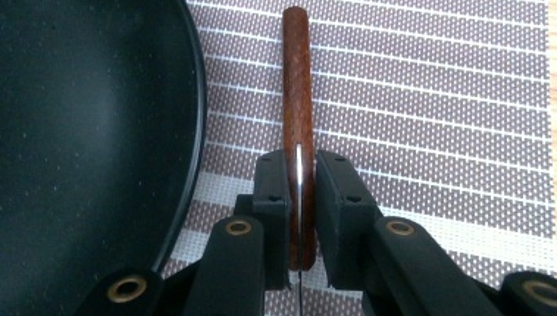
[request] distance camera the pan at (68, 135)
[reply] approx. 117 mm
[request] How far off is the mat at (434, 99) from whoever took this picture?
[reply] approx. 130 mm
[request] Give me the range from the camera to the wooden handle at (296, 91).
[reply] approx. 100 mm
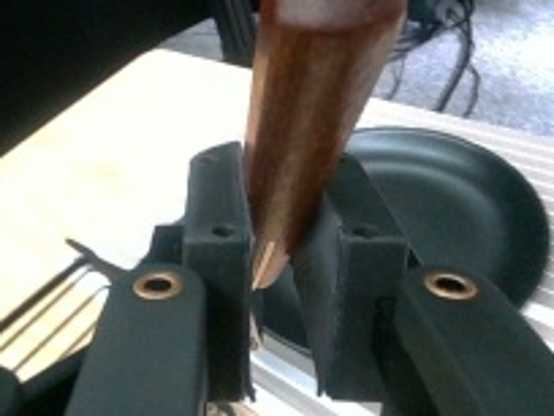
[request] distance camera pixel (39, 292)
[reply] approx. 467 mm
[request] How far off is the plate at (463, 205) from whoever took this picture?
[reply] approx. 429 mm
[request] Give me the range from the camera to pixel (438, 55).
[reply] approx. 1649 mm
